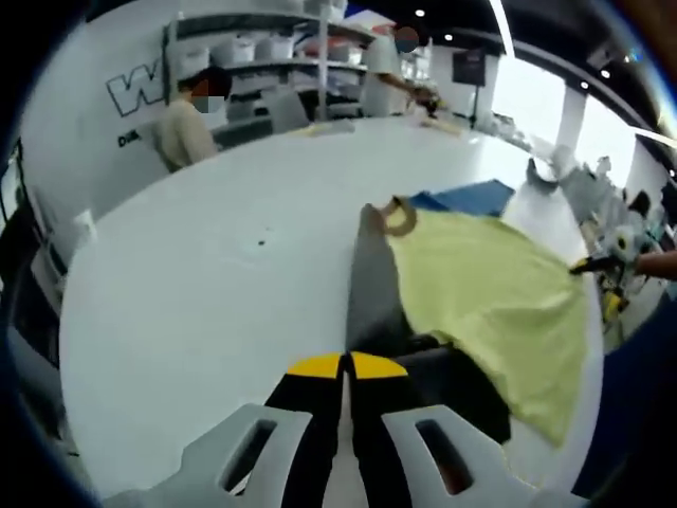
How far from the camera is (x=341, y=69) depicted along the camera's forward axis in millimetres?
2367

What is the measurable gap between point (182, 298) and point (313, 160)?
489 millimetres

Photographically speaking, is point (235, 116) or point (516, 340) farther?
point (235, 116)

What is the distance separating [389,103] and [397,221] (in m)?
1.425

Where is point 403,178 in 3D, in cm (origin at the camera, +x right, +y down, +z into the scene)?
(14.4, -18.2, 51.0)

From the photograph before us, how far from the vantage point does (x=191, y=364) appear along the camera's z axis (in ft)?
0.589

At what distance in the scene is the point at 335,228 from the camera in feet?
1.166

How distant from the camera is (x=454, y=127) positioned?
1258 millimetres

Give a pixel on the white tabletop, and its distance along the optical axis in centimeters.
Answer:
[212,286], 26.0 centimeters

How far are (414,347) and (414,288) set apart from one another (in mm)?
80

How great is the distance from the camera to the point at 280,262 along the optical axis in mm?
296

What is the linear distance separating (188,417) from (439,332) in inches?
10.96

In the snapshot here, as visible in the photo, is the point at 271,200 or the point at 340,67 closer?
the point at 271,200

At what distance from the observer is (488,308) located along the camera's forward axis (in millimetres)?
240

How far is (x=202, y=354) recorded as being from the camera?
191 mm

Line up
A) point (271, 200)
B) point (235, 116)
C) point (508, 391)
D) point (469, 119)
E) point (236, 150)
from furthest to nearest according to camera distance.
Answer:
point (235, 116), point (469, 119), point (236, 150), point (271, 200), point (508, 391)

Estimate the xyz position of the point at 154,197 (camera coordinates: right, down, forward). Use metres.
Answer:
(-0.546, -0.163, 0.466)

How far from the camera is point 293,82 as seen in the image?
2143 mm
